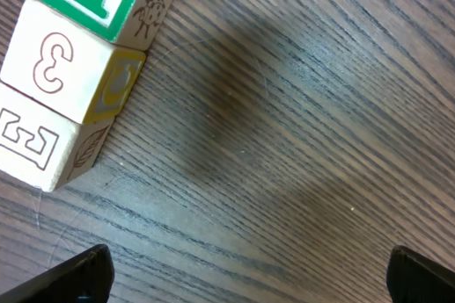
Input: How much lateral travel brings the tool tip in line with the green-bordered block in centimeters?
Output: Close to 3.9 cm to the left.
Input: how much further forward from the fingertips to the green-bordered block
Give it in centimeters.
Output: It's 2.7 cm.
